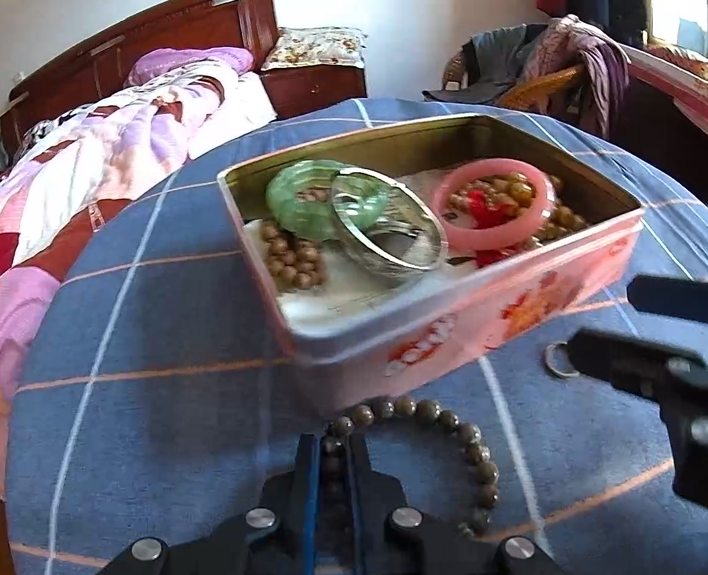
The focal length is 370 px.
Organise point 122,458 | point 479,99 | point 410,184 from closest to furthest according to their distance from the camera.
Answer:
point 122,458
point 410,184
point 479,99

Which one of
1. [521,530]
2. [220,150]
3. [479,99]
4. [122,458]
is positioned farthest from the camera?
[479,99]

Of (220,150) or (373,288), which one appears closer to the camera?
(373,288)

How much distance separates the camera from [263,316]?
171mm

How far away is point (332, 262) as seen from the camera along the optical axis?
190 millimetres

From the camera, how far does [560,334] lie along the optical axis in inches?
5.92

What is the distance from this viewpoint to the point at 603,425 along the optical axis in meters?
0.12

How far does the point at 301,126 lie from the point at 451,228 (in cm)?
20.8

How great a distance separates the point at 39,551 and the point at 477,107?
1.654 feet

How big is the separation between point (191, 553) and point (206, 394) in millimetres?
85

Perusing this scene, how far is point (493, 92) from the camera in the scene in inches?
41.47

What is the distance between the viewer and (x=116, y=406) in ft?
0.43

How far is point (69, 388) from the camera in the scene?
13.8 centimetres

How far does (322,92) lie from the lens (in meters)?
1.75

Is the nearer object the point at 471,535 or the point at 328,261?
the point at 471,535

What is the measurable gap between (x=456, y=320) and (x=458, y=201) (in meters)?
0.13

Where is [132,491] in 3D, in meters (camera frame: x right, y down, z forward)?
(-0.081, 0.072, 0.102)

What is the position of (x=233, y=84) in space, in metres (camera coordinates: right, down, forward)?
(-0.480, -0.885, 1.346)

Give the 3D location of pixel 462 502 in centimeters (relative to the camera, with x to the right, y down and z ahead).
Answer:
(3.7, 6.8, 10.1)

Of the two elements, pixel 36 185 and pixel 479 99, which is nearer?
pixel 36 185

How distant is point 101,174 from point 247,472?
0.66 m

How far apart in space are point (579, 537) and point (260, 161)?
0.23 m

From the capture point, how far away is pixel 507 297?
12.7 cm
